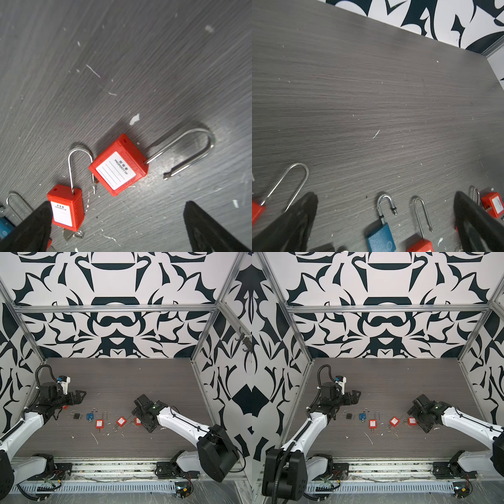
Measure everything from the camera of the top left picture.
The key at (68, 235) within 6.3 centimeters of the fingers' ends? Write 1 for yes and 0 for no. 0
